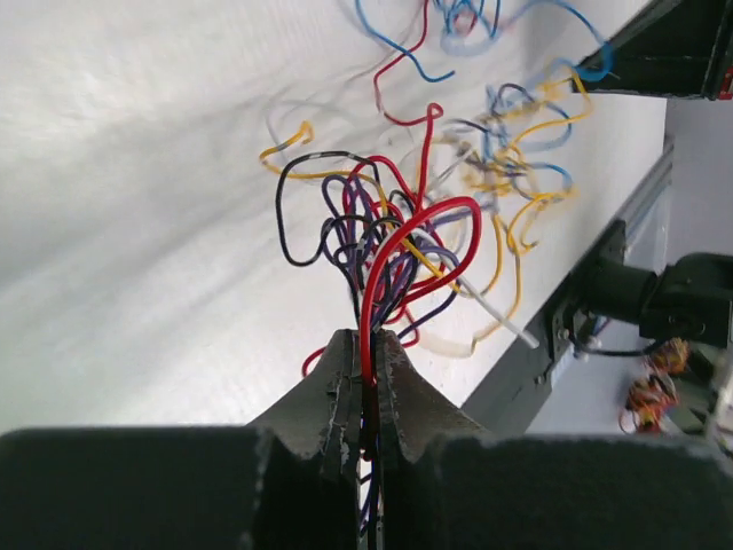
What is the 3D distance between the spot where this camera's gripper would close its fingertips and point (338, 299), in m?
0.14

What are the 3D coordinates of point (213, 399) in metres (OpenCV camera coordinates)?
(-0.075, 0.060, 0.241)

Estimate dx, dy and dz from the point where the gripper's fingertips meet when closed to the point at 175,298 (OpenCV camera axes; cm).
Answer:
(-8.4, -0.9, 6.6)

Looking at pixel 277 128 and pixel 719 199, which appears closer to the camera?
pixel 277 128

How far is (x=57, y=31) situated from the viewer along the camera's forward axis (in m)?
0.16

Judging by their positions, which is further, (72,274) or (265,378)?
(265,378)

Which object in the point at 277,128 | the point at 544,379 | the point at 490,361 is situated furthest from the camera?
the point at 544,379

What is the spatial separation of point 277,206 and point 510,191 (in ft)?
0.74

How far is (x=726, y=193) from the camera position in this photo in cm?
69.6

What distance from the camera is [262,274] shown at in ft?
0.80

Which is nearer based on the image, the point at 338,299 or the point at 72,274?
the point at 72,274

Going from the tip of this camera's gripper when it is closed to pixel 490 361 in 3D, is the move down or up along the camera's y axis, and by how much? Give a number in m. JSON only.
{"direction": "down", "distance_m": 0.058}

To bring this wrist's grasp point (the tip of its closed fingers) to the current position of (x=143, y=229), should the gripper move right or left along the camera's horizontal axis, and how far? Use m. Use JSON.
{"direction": "left", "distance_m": 0.090}

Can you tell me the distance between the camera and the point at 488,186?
37.3 centimetres

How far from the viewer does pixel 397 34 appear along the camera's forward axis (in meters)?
0.27

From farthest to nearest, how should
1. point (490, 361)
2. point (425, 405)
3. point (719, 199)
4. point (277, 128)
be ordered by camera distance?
1. point (719, 199)
2. point (490, 361)
3. point (277, 128)
4. point (425, 405)

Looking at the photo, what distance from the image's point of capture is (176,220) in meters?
0.21

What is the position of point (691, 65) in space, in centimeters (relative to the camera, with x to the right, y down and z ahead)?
(20.6, -13.3, 30.6)

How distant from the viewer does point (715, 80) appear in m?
0.30

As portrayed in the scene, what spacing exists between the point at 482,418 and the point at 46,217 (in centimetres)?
38.7

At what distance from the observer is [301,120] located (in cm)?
24.1

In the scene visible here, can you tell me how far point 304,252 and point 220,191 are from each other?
57 millimetres

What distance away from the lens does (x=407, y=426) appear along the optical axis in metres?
0.07

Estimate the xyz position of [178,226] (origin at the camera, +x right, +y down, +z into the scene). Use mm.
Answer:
(-80, -21, 209)

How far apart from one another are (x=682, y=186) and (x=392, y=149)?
2.107 feet

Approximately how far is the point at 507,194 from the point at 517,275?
8.0 cm

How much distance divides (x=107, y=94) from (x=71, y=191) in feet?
0.12
